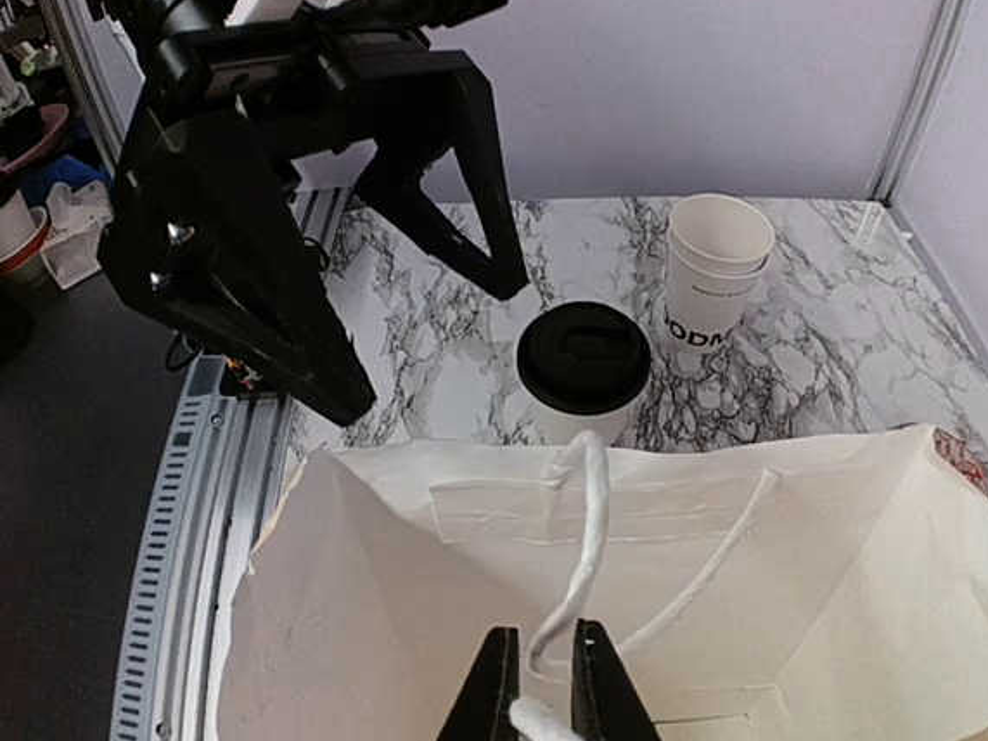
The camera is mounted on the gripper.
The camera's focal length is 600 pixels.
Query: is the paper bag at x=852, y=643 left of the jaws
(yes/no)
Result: no
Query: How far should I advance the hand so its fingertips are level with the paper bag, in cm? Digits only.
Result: 7.5
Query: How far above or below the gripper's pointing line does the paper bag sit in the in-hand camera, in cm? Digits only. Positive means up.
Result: -12.3
